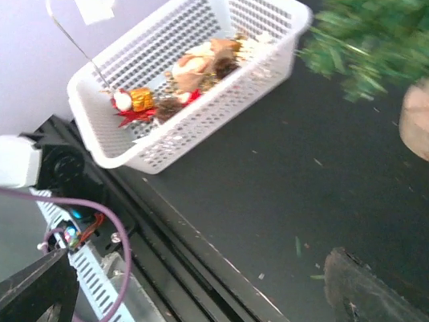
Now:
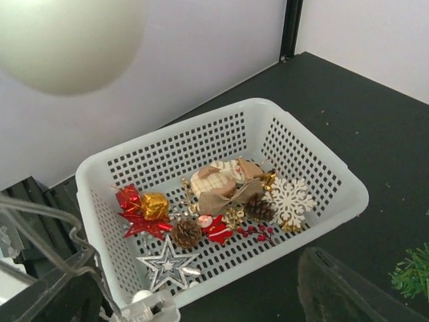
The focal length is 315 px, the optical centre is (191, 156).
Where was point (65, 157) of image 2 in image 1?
hidden
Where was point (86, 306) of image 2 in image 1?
on the gripper
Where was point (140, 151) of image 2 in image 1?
[117, 56]
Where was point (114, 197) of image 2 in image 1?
[108, 103]
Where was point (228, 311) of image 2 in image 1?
[211, 160]
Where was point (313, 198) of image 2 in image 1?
hidden
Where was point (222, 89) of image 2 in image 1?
out of view
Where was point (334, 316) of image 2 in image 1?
on the gripper
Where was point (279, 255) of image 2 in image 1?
[224, 87]
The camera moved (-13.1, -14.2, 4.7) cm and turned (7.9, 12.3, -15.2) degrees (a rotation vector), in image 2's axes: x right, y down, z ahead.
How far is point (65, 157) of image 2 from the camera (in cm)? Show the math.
In image 1: hidden, so can't triangulate
Depth ≈ 63.1 cm
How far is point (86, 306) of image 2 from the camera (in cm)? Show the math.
In image 1: it moves with the camera, so can't triangulate
Depth ≈ 8.4 cm
